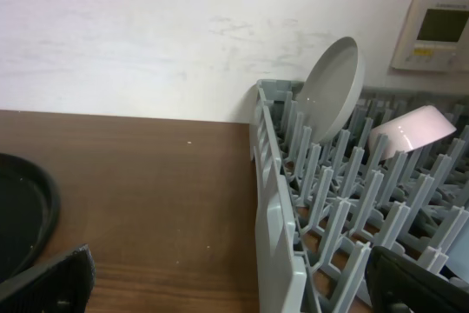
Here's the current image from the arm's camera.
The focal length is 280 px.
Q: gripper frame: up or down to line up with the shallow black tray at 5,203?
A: down
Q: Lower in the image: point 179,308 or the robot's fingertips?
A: point 179,308
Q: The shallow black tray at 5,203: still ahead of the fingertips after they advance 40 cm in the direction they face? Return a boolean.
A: false
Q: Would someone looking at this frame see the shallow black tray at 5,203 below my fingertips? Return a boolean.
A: false
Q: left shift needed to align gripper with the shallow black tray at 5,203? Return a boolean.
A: true
